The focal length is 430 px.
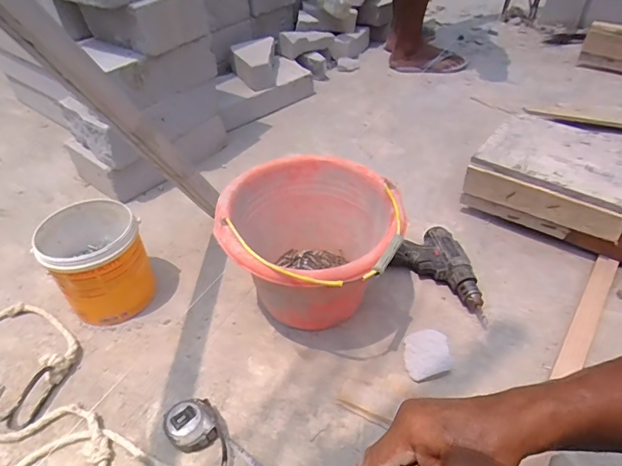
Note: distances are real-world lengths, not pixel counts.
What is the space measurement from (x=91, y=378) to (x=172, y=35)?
71.0 cm

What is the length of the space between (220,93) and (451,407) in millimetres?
1145

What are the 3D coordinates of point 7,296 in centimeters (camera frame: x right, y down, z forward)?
(-56.8, 11.9, 80.6)

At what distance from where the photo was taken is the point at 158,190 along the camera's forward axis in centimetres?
108.1

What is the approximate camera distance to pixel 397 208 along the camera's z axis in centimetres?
65.2

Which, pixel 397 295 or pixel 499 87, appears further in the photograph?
pixel 499 87

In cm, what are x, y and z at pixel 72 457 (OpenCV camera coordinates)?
(-32.6, 30.6, 58.7)

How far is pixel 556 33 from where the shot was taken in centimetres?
189.1

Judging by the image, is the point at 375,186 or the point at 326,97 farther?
the point at 326,97

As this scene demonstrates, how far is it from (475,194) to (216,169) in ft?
2.117

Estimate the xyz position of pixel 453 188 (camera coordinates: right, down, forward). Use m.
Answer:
(0.347, -0.107, 1.047)

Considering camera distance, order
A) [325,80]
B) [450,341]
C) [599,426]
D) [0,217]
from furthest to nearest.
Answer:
[325,80] → [0,217] → [450,341] → [599,426]

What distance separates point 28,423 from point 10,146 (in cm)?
96.8

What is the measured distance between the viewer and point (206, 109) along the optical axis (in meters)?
1.119

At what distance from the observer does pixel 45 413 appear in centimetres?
64.1

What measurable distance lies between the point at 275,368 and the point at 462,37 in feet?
6.201

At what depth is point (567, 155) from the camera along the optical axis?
2.785ft

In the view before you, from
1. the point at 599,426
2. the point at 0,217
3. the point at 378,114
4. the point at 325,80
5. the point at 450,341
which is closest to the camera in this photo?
the point at 599,426

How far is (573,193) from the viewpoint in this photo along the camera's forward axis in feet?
2.529

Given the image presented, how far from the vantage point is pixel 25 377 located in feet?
2.213

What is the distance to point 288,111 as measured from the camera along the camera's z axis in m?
1.352

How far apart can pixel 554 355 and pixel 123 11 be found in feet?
3.285
